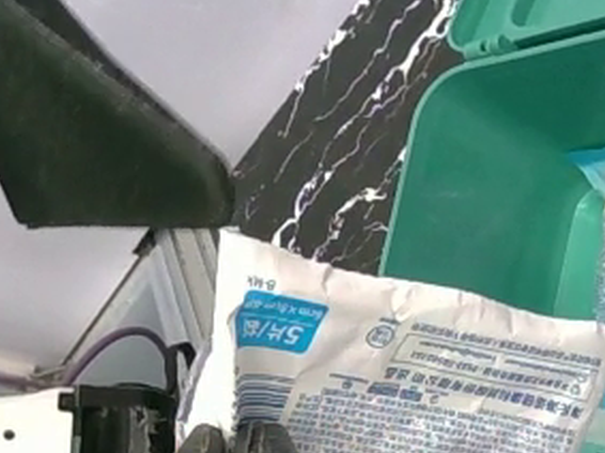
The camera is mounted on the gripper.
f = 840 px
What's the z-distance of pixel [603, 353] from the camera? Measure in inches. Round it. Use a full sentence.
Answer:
From the viewpoint of this photo, pixel [603, 353] is 7 in away.
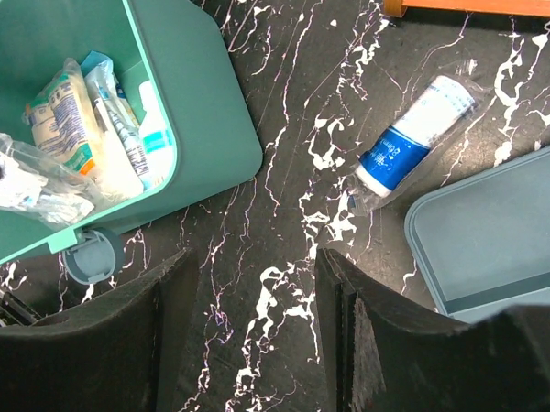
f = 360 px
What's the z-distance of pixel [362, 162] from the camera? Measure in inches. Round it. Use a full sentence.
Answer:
From the viewpoint of this photo, pixel [362, 162] is 10 in away.
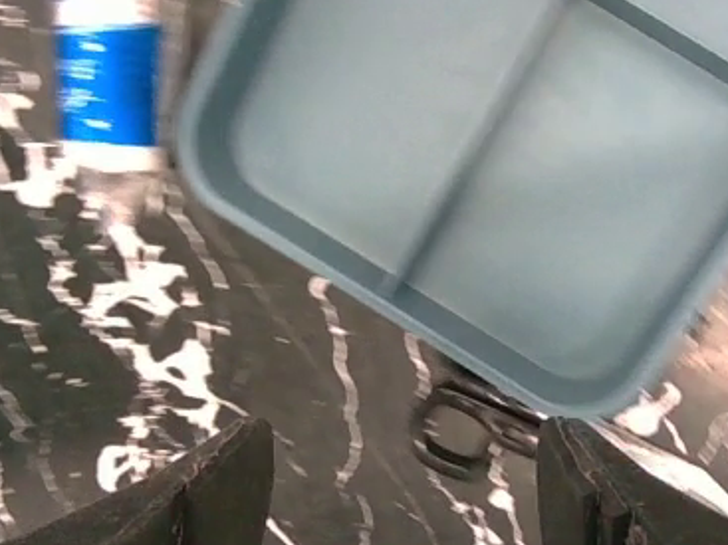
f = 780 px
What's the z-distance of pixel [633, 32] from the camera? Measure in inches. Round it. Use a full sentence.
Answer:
From the viewpoint of this photo, pixel [633, 32] is 9 in away.
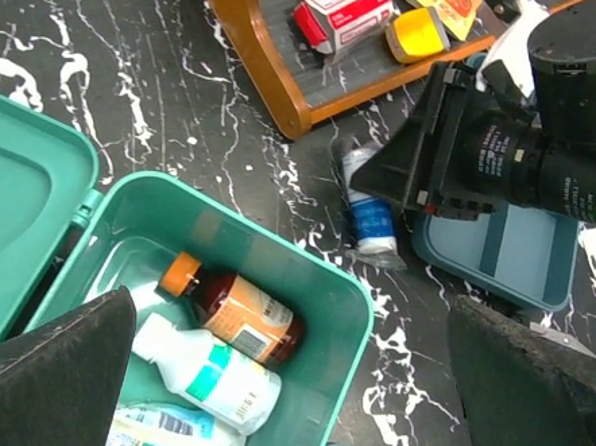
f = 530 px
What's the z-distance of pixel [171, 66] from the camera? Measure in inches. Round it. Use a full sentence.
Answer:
From the viewpoint of this photo, pixel [171, 66] is 16 in away.
